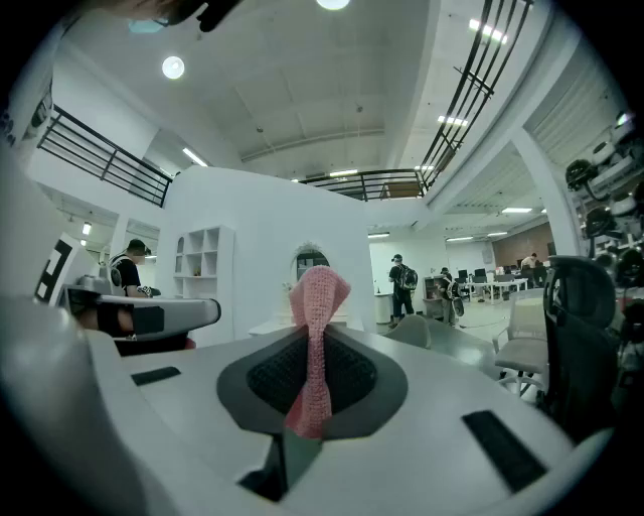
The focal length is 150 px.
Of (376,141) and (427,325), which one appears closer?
(427,325)

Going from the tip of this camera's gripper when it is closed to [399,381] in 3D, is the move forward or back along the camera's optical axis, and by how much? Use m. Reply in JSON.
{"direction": "back", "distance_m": 0.063}

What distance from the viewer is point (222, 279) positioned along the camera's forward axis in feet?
5.492

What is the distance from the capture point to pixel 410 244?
420.7 cm

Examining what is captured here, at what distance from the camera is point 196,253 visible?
5.745 ft

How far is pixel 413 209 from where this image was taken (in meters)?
3.183

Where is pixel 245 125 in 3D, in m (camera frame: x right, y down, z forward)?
(-2.620, -4.524, 4.148)

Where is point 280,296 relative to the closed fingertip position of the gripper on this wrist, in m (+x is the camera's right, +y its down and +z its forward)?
(-0.426, 0.450, 1.540)

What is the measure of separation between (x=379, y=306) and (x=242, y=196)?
3.951m

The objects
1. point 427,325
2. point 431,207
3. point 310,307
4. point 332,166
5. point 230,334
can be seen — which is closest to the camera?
point 310,307

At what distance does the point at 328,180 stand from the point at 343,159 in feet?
9.417

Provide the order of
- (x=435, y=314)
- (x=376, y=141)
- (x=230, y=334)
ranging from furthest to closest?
(x=376, y=141) > (x=435, y=314) > (x=230, y=334)

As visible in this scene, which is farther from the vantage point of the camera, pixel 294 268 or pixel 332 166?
pixel 332 166

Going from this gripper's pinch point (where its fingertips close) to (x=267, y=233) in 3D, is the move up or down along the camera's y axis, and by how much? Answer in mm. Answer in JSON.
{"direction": "up", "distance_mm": 293}

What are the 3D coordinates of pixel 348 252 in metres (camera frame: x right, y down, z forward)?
(0.329, 0.001, 1.632)

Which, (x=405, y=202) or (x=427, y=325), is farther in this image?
(x=405, y=202)

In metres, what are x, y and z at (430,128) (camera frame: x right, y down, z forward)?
(3.197, -3.546, 3.013)

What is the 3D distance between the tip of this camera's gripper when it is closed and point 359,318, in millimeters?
1538

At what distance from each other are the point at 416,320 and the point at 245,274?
192.9 cm

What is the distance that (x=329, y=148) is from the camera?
5364mm

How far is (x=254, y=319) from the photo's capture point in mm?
1637

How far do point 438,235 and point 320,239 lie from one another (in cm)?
443.4

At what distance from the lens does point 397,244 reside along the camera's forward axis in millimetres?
4290

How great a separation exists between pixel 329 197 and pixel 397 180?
2.935 meters

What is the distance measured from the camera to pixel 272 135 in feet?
15.621

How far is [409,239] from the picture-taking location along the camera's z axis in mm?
4241

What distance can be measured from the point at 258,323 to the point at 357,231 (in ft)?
5.167
